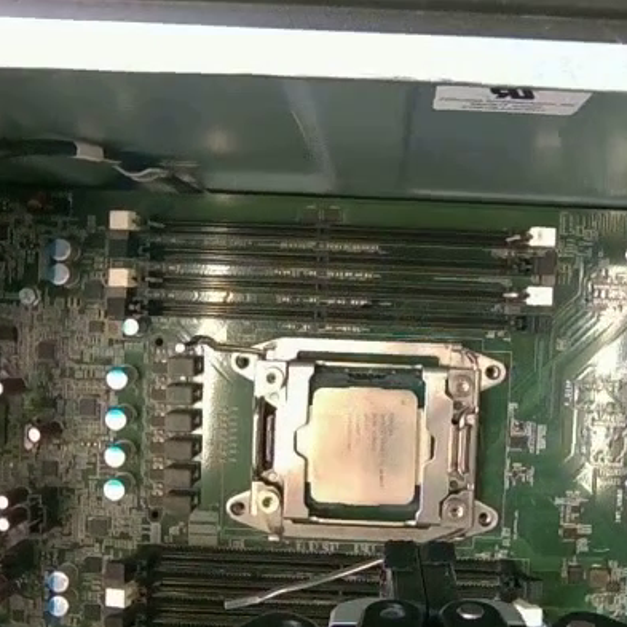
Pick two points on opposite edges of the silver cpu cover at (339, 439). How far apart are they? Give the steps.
Physical size ~ 8.2 cm
Opposite edges: (254, 436), (475, 445)
Apparent size = sqrt((475 - 254)**2 + (445 - 436)**2) = 221 px
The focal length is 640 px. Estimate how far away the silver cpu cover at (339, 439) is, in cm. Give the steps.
Depth = focal length * physical size / apparent size = 640 * 8.2 / 221 = 23.7 cm
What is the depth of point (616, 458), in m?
0.239
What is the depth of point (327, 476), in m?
0.232
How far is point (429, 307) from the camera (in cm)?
23.6
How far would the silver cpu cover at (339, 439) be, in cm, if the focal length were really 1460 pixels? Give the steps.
Depth = focal length * physical size / apparent size = 1460 * 8.2 / 221 = 54.2 cm
